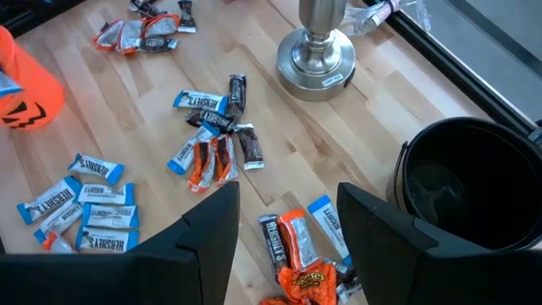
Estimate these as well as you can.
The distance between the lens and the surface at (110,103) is 19.0 inches.
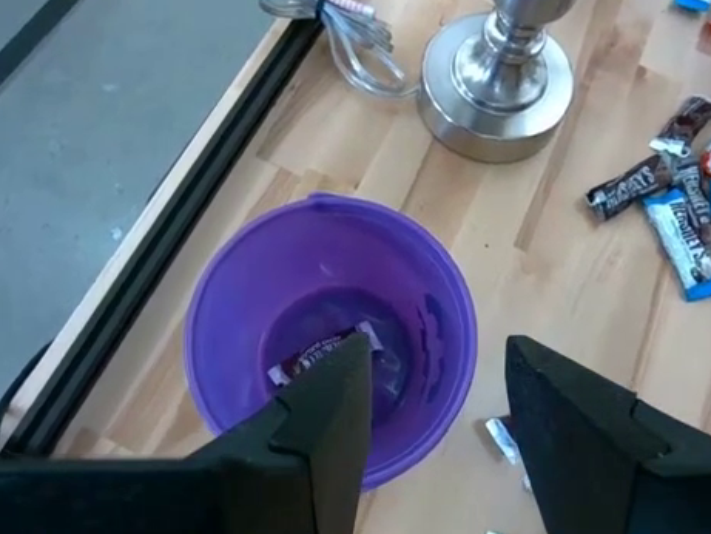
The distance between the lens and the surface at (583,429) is 2.7 inches.
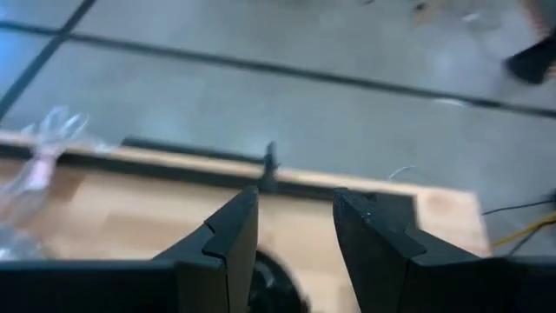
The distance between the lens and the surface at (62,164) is 15.6 inches.
